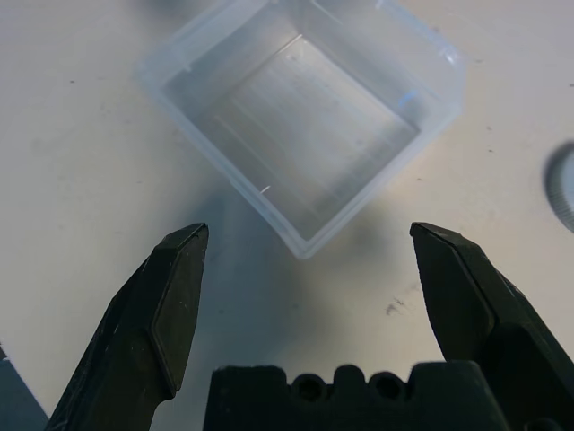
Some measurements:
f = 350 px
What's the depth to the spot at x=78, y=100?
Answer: 219 millimetres
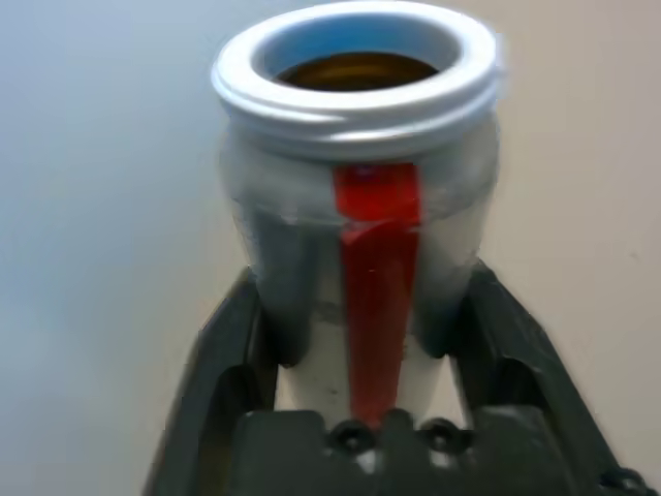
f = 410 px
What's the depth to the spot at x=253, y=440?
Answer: 62 millimetres
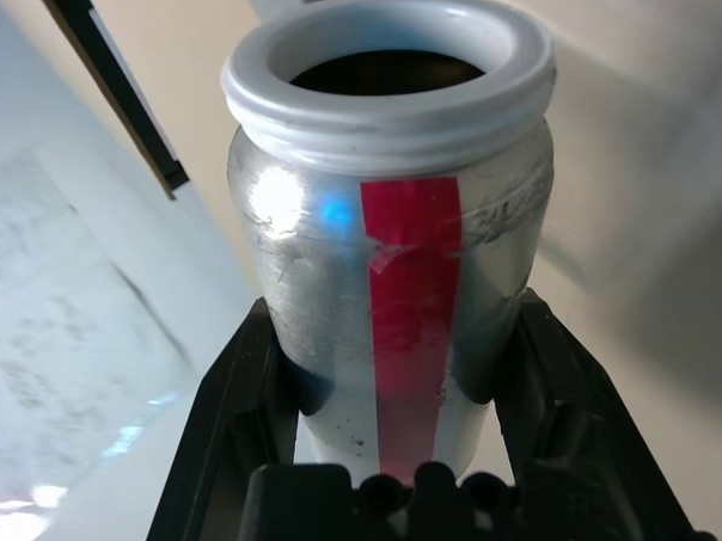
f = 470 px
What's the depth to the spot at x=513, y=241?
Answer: 66 millimetres
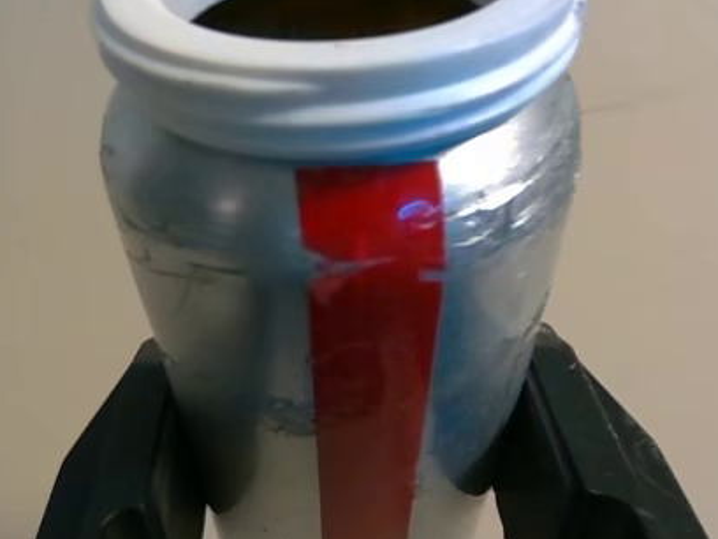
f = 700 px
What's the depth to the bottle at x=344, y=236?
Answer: 59 millimetres
